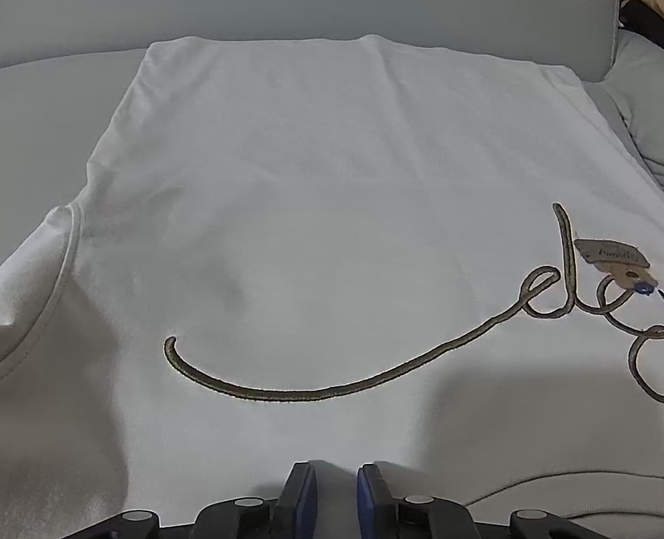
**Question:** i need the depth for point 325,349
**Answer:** Roughly 19.1 centimetres.

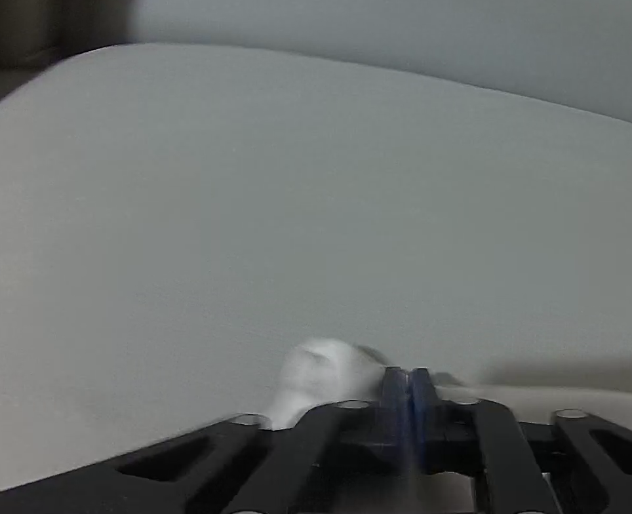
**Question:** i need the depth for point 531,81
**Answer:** Roughly 37.6 centimetres.

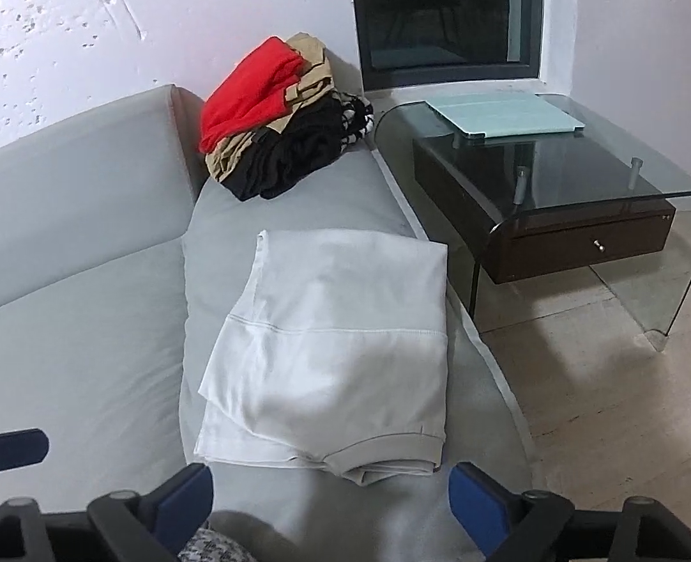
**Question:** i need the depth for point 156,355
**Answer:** Roughly 57.0 centimetres.

